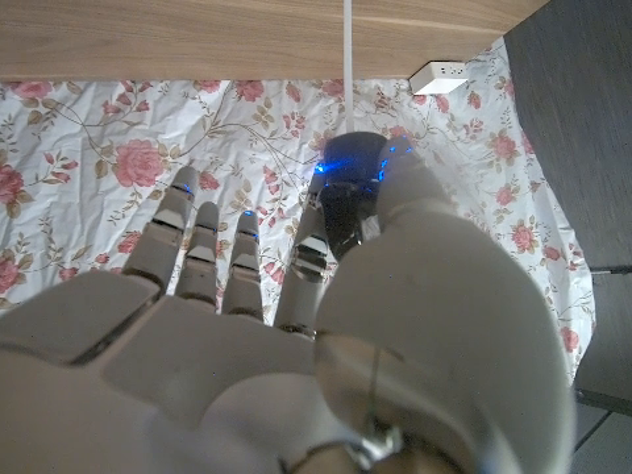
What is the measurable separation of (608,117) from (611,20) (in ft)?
1.252

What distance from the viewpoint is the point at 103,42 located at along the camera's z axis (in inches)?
16.05

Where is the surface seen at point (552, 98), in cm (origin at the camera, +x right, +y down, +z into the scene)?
(119.5, -65.2, 167.8)

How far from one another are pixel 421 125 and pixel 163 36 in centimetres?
62.9

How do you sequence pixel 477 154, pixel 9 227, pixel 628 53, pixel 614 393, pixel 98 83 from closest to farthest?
pixel 9 227
pixel 98 83
pixel 477 154
pixel 628 53
pixel 614 393

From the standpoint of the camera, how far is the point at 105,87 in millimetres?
480

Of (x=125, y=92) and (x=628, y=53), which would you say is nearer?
(x=125, y=92)

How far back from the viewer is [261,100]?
24.17 inches

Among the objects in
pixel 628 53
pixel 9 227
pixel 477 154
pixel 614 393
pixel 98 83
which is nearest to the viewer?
pixel 9 227

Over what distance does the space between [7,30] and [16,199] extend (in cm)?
20.7

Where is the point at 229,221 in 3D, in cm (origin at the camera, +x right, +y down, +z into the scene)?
(-16.3, -2.5, 53.8)

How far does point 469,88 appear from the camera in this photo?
0.902 m

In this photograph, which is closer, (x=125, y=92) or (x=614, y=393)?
(x=125, y=92)

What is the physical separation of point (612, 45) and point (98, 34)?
2022mm

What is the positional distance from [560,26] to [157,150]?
200.5cm

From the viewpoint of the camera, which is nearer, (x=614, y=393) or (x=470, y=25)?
(x=470, y=25)

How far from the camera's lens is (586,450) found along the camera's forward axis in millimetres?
1511

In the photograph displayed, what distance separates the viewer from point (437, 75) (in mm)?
800

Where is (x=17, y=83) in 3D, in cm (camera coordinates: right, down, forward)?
(-46.3, -22.0, 41.7)

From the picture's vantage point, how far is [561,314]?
89.7 centimetres

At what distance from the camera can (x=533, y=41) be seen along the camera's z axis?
1701 millimetres

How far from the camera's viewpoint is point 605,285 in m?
1.656

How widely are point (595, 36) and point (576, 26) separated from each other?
95 mm
